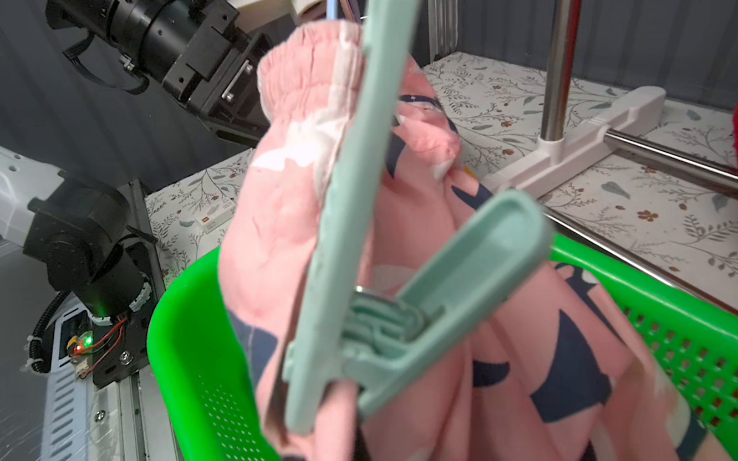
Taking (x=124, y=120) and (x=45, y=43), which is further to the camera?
(x=124, y=120)

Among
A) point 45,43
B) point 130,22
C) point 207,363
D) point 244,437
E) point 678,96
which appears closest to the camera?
point 130,22

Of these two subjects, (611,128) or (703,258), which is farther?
(611,128)

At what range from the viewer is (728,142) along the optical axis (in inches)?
18.94

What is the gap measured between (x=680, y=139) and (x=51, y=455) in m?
0.745

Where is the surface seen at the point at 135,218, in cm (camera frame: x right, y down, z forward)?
(-37.3, -1.8, 55.5)

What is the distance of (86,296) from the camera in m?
0.367

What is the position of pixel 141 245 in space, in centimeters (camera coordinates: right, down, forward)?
(-32.0, 1.9, 49.3)

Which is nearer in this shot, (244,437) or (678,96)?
(244,437)

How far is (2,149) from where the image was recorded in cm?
29.9

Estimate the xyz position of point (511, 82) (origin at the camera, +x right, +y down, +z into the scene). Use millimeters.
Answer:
(249, -248, 679)

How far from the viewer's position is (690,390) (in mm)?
235

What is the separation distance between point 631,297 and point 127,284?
44.9 cm

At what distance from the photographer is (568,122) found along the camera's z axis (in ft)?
1.844

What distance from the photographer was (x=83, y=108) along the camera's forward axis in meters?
0.548

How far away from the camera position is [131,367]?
0.357 metres

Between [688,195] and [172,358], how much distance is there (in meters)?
0.514

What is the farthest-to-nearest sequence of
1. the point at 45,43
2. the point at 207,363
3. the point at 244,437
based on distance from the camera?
1. the point at 45,43
2. the point at 207,363
3. the point at 244,437

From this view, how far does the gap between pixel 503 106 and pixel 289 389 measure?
0.641 m

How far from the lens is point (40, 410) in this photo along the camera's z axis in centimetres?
34.7

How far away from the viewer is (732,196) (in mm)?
416

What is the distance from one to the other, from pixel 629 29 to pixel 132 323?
30.76 inches

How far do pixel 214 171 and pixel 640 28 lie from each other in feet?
2.284
